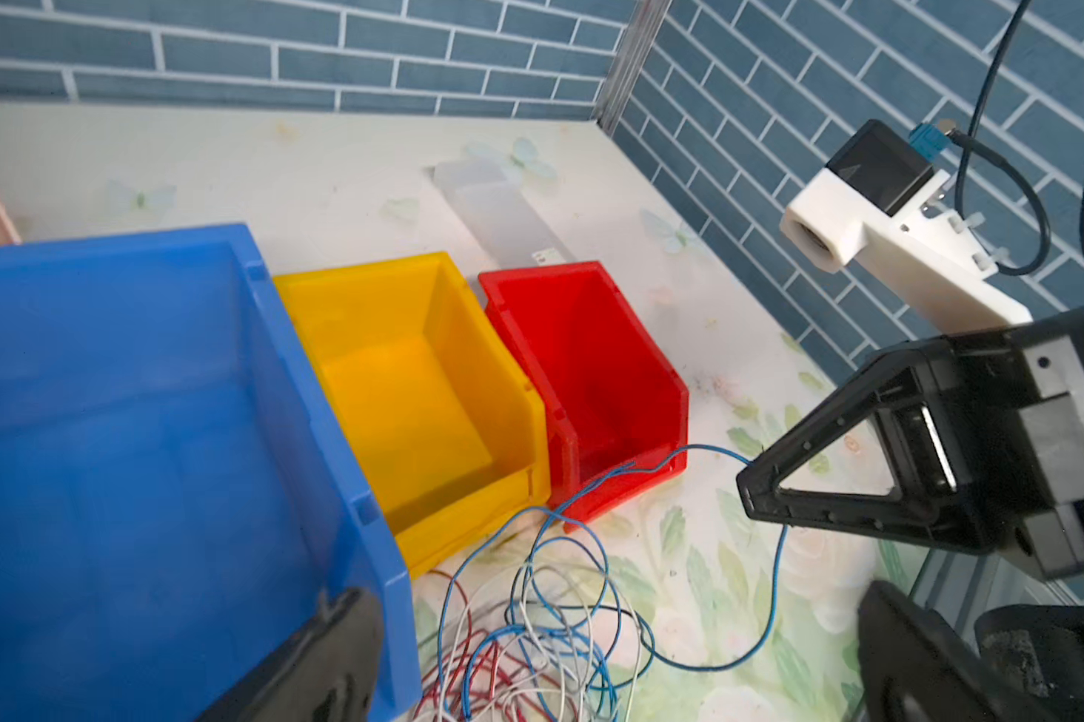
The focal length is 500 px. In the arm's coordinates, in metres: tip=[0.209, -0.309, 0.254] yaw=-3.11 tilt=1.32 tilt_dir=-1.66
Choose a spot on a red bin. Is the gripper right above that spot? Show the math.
Red bin: at (614, 393)
Spot straight below the gripper: below the picture
Error right in the picture ~ 0.105 m
Error up in the picture ~ 0.234 m
Picture right, in the arm's axes = (cos(yaw), sin(yaw)) = (cos(-3.11), sin(-3.11)) = (-1.000, -0.032)
Picture up, in the arm's axes = (-sin(yaw), cos(yaw)) = (0.032, -1.000)
Move = error right * picture right + error up * picture up = 0.105 * (-1.000, -0.032) + 0.234 * (0.032, -1.000) = (-0.098, -0.237) m
Goal = tip + move = (0.209, -0.309) + (-0.098, -0.237) = (0.111, -0.546) m
Length of the move = sqrt((-0.098)**2 + (-0.237)**2) = 0.256 m
Lined up (within 0.02 m)? 0.256 >= 0.02, so no
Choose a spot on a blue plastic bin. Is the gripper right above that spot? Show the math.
Blue plastic bin: at (150, 504)
Spot straight below the gripper: below the picture
Error right in the picture ~ -0.158 m
Error up in the picture ~ 0.092 m
Picture right, in the arm's axes = (cos(yaw), sin(yaw)) = (cos(-3.11), sin(-3.11)) = (-1.000, -0.032)
Picture up, in the arm's axes = (-sin(yaw), cos(yaw)) = (0.032, -1.000)
Move = error right * picture right + error up * picture up = -0.158 * (-1.000, -0.032) + 0.092 * (0.032, -1.000) = (0.161, -0.087) m
Goal = tip + move = (0.209, -0.309) + (0.161, -0.087) = (0.370, -0.396) m
Length of the move = sqrt(0.161**2 + (-0.087)**2) = 0.183 m
Lined up (within 0.02 m)? 0.183 >= 0.02, so no
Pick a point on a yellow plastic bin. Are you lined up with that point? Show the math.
Yellow plastic bin: at (436, 402)
Spot straight below the gripper: below the picture
Error right in the picture ~ -0.033 m
Error up in the picture ~ 0.190 m
Picture right, in the arm's axes = (cos(yaw), sin(yaw)) = (cos(-3.11), sin(-3.11)) = (-1.000, -0.032)
Picture up, in the arm's axes = (-sin(yaw), cos(yaw)) = (0.032, -1.000)
Move = error right * picture right + error up * picture up = -0.033 * (-1.000, -0.032) + 0.190 * (0.032, -1.000) = (0.039, -0.189) m
Goal = tip + move = (0.209, -0.309) + (0.039, -0.189) = (0.248, -0.498) m
Length of the move = sqrt(0.039**2 + (-0.189)**2) = 0.193 m
Lined up (within 0.02 m)? 0.193 >= 0.02, so no
